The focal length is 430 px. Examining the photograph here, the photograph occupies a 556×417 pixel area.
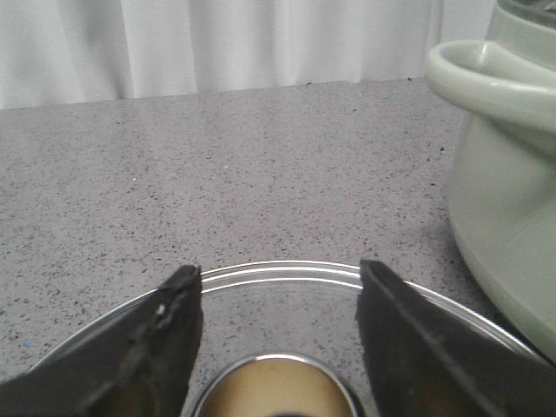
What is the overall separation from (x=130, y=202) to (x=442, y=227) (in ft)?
0.723

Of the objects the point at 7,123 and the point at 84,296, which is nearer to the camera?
the point at 84,296

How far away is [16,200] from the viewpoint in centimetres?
33.0

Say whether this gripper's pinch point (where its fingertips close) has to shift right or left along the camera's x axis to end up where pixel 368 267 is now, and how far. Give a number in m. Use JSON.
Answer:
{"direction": "right", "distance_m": 0.023}

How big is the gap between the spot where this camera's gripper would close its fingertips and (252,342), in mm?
97

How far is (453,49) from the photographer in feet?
0.548

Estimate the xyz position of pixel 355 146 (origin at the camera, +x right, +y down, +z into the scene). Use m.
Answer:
(0.070, -0.040, 0.387)

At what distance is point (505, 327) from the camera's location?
206mm

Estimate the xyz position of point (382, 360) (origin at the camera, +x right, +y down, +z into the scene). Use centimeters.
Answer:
(2.3, 3.7, 9.5)

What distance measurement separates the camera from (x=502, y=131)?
0.538ft

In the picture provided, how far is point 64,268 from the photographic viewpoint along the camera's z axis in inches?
10.13

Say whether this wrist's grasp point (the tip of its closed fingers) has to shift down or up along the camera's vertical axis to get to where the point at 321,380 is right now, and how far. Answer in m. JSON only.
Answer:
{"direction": "down", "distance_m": 0.019}

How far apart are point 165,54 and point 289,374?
0.451 m

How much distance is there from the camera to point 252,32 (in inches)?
19.65

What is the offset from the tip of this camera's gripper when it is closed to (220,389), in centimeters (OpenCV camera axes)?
(-1.5, 2.1, 0.1)

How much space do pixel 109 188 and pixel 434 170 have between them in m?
0.258

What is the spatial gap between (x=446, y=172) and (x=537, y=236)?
188 millimetres

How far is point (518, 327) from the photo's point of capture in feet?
0.601

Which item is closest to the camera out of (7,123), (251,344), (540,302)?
(540,302)

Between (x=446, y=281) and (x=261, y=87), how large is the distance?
0.366 metres

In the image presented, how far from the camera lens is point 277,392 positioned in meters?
0.117

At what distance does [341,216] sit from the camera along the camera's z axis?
0.957 ft

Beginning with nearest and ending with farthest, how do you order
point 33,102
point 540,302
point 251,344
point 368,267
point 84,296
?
point 368,267
point 540,302
point 251,344
point 84,296
point 33,102

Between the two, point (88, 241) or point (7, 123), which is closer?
point (88, 241)

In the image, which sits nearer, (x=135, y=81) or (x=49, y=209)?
(x=49, y=209)

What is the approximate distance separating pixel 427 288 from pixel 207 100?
1.199 ft

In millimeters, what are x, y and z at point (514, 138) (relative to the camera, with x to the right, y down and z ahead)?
(86, -19, 157)
